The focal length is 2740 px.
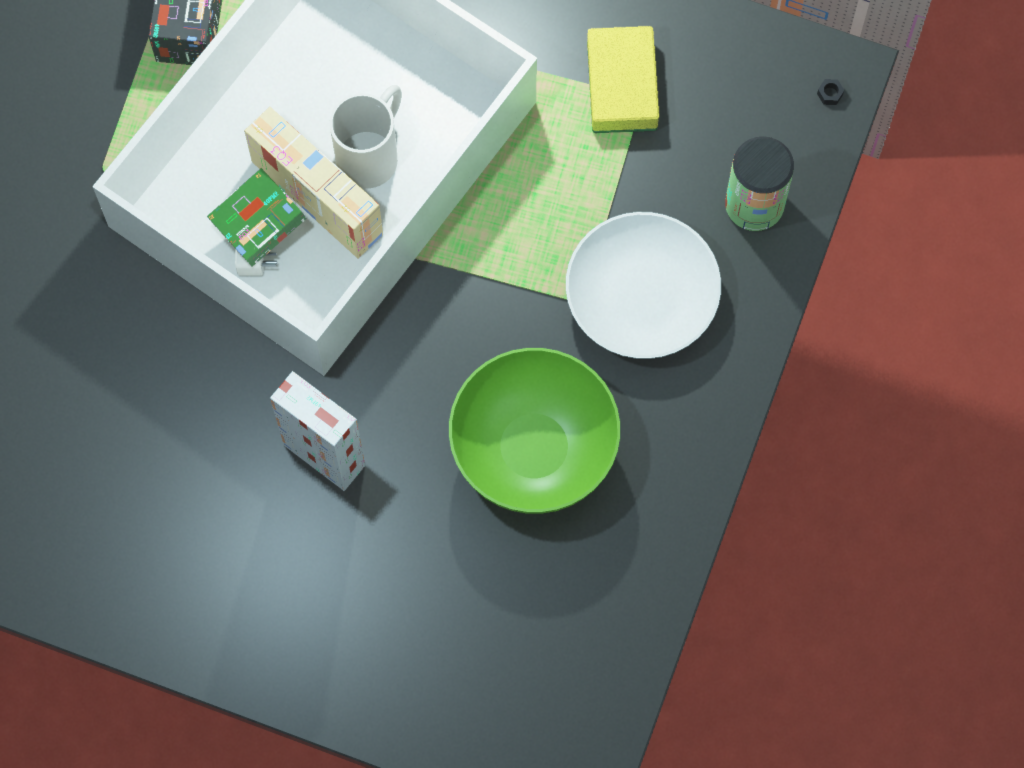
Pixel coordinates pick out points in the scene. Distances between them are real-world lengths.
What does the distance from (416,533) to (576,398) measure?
227 millimetres

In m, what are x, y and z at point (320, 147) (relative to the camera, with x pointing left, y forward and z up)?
(0.215, 3.075, 0.266)

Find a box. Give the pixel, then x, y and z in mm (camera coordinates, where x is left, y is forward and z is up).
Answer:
(314,182), at (214, 2963, 218)

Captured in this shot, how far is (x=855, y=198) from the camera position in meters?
4.052

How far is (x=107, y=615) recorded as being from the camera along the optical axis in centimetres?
291.8

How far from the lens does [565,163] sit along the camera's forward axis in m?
3.072

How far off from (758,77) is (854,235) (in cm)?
96.3

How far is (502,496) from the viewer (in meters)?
2.931

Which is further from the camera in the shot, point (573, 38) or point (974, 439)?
point (974, 439)

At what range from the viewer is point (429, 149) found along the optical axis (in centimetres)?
307.4

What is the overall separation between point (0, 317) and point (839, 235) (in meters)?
1.465

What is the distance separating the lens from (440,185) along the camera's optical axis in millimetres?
2945

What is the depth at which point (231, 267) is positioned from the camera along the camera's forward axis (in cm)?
303.2

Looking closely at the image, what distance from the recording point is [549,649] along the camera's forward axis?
114.42 inches

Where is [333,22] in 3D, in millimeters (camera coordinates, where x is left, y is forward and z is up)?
(204, 3121, 412)

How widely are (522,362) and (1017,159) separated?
1373 millimetres

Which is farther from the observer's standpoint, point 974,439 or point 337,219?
point 974,439
